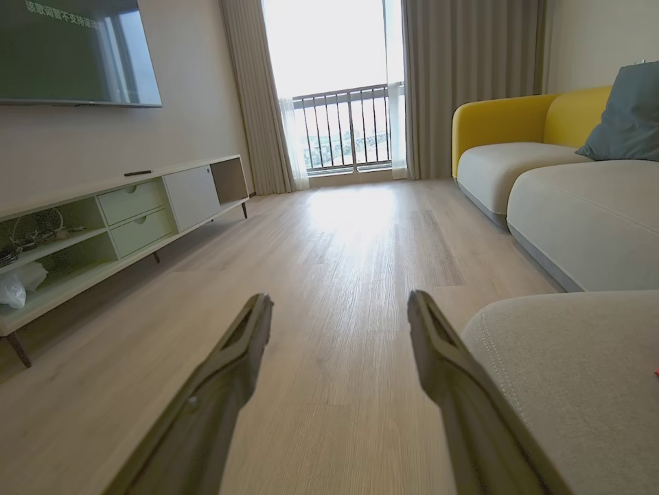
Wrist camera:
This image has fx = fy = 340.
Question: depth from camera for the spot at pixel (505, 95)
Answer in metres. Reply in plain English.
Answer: Maybe 3.14 m.

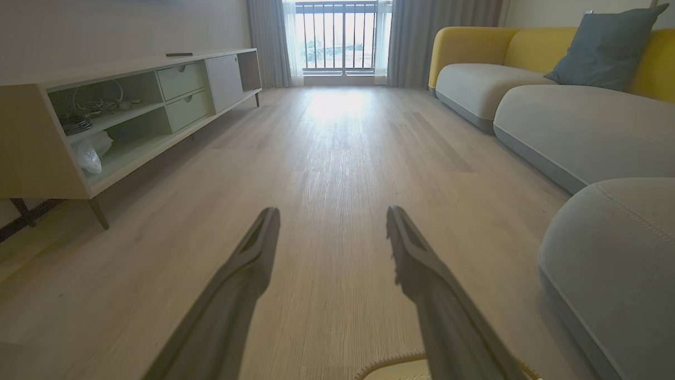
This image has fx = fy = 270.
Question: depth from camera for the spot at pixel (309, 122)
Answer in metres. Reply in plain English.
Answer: Maybe 2.02 m.

